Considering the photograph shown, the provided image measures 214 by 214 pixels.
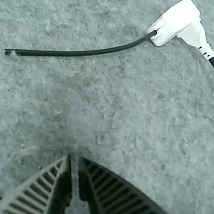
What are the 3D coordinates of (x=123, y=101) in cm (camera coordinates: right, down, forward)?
(1.3, -0.4, 21.9)

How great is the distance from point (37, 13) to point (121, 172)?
0.411 ft

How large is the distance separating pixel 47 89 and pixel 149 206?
0.115m

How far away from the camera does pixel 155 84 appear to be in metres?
0.246

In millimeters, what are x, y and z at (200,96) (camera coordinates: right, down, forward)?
(91, -11, 277)

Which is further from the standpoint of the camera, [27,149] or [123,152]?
[123,152]

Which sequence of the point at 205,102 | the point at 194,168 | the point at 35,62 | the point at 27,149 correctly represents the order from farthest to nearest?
the point at 205,102, the point at 194,168, the point at 35,62, the point at 27,149

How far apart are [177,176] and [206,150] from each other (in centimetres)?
4.7

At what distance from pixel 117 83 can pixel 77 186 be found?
88mm

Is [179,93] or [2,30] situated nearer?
[2,30]

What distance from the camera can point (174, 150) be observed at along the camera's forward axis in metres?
0.234

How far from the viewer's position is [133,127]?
21.6cm

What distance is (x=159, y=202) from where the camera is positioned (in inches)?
8.23

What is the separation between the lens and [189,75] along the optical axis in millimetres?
278

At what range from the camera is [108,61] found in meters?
0.222

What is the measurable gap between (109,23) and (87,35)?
2.8 cm

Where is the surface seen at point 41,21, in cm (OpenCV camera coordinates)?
(-4.6, -5.9, 19.7)

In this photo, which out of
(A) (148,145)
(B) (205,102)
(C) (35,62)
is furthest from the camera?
(B) (205,102)

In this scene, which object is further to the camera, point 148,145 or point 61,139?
point 148,145

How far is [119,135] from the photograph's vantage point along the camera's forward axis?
207 mm

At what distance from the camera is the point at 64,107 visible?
7.38 inches

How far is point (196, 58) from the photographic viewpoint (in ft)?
0.963

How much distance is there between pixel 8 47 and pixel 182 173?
16.3 cm
